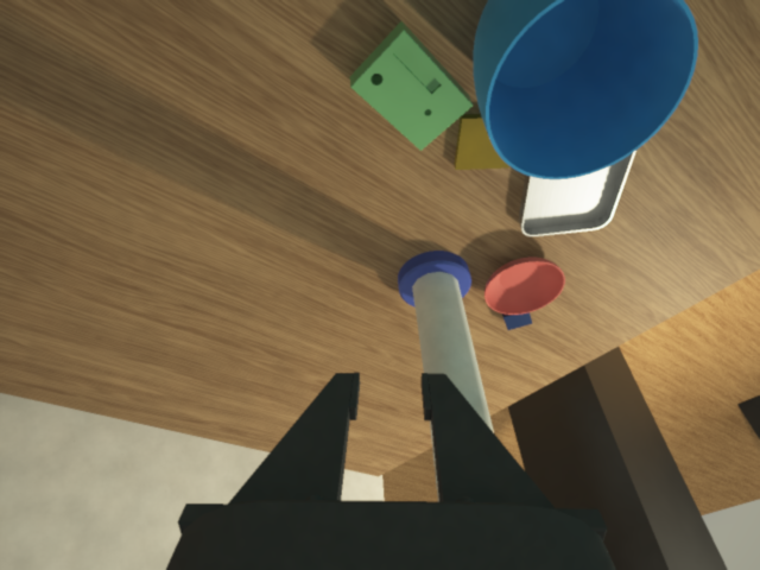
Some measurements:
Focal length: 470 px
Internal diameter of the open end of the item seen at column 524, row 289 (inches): 4 inches
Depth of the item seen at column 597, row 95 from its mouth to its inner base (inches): 4 inches
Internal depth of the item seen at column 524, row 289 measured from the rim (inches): 1 inch
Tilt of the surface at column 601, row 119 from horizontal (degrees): 84°
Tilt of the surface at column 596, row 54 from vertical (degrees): 17°
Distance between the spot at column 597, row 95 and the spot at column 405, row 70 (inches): 6 inches
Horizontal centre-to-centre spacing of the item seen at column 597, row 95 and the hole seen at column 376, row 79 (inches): 5 inches
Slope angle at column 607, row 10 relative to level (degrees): 73°
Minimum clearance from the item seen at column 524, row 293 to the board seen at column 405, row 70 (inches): 8 inches
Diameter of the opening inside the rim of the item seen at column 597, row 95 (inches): 5 inches
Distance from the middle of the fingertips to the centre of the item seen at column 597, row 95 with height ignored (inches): 6 inches
